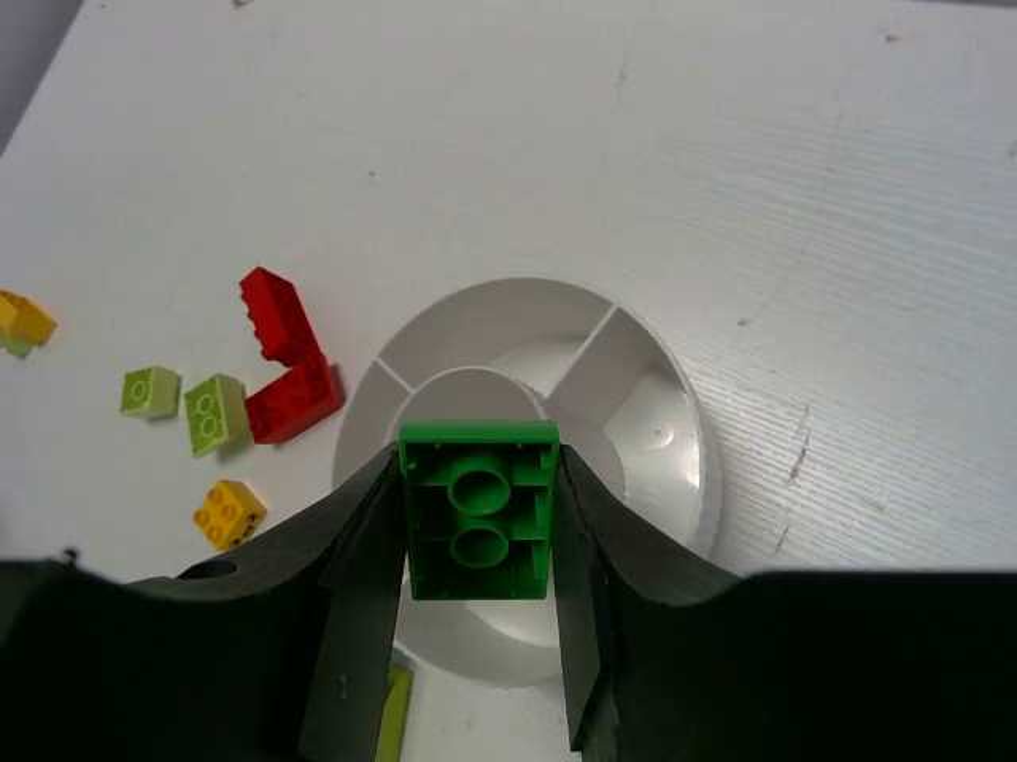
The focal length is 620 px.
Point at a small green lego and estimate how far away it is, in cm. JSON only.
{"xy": [216, 416], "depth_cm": 39.7}
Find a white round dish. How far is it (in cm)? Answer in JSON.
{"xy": [588, 369], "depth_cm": 23.8}
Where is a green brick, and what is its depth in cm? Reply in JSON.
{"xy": [479, 477], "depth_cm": 14.0}
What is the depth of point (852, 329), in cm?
27.5
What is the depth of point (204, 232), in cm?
48.2
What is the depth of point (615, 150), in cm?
34.7
